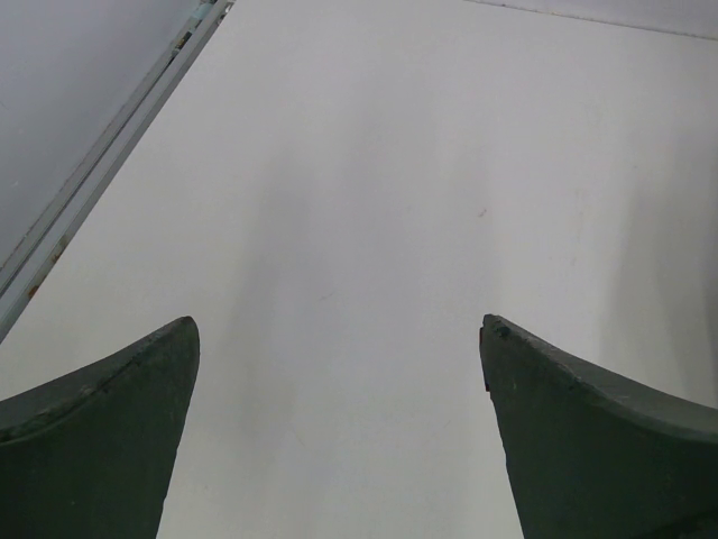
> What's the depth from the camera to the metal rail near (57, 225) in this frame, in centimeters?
32.2
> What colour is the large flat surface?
White or light grey
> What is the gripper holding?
Nothing
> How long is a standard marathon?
About 42.2 km
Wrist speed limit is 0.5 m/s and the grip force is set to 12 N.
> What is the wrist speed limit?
0.5 m/s
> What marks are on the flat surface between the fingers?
Faint scuffs and small scratches
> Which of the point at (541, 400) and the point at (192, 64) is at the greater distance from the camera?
point at (192, 64)
